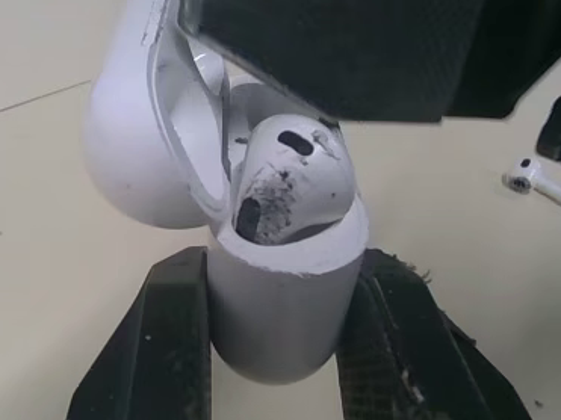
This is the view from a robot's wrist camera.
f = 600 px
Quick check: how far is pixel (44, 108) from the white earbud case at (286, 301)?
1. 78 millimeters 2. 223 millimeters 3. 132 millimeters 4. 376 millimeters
2. 223 millimeters
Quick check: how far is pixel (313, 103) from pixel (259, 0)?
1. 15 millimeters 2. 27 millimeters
1. 15 millimeters
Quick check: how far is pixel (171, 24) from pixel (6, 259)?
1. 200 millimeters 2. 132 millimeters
2. 132 millimeters
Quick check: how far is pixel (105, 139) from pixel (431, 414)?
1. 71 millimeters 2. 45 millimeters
2. 45 millimeters
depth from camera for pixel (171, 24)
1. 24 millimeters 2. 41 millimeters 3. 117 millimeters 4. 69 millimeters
4. 69 millimeters
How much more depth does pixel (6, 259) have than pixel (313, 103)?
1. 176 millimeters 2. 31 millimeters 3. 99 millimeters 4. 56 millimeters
3. 99 millimeters
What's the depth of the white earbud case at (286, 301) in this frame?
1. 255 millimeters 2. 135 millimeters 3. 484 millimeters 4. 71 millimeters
4. 71 millimeters
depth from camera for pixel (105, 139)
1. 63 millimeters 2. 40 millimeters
1. 63 millimeters
